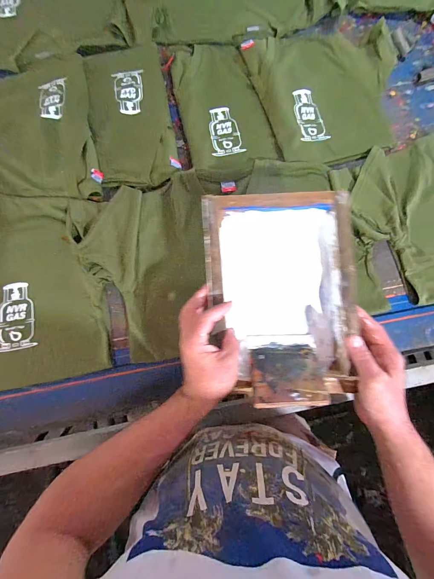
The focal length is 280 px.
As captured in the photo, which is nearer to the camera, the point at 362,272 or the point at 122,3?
the point at 362,272

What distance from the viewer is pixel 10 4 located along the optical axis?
28.66 inches

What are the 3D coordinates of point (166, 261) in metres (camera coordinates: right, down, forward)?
(-0.098, -0.054, 0.555)

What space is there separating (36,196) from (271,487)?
65.4cm

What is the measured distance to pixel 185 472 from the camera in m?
0.372

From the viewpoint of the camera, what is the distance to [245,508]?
300mm

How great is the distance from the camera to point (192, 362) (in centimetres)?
39.0

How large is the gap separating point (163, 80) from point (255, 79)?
214mm

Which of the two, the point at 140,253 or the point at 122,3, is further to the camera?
the point at 122,3

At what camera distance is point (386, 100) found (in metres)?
0.674

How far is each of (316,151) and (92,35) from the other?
2.066ft

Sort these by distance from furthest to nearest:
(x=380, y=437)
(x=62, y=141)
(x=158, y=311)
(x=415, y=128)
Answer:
(x=415, y=128) > (x=62, y=141) > (x=158, y=311) > (x=380, y=437)

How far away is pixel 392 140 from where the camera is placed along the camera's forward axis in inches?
25.24

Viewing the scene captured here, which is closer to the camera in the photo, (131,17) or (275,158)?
(275,158)

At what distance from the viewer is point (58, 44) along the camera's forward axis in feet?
2.286

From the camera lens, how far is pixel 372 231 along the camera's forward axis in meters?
0.543

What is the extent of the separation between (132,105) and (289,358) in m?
0.642

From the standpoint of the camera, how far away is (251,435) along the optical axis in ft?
1.390

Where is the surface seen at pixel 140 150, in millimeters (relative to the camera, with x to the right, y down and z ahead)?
(-166, -301, 612)

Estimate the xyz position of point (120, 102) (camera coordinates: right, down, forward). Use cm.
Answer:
(-22.0, -42.4, 64.4)

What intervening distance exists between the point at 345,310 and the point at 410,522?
0.907 feet

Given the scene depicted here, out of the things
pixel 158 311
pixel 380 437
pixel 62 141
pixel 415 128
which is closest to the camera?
pixel 380 437

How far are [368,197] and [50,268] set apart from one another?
70.7 cm
